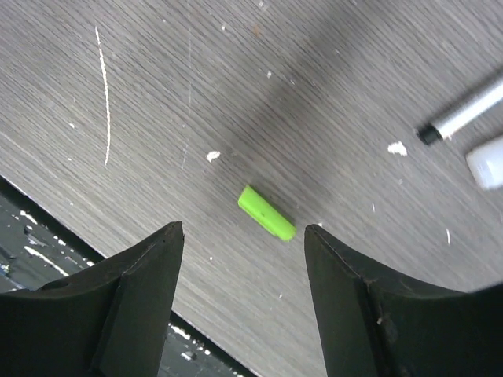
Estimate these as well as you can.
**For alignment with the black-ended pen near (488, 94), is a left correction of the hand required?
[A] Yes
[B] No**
B

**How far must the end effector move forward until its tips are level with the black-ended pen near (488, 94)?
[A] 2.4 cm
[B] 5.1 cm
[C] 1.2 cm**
B

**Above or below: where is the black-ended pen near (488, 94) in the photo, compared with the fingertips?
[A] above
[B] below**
A

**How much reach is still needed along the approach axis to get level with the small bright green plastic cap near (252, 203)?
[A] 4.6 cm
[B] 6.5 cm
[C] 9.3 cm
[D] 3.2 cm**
D

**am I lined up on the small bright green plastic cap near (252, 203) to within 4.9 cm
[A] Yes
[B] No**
A

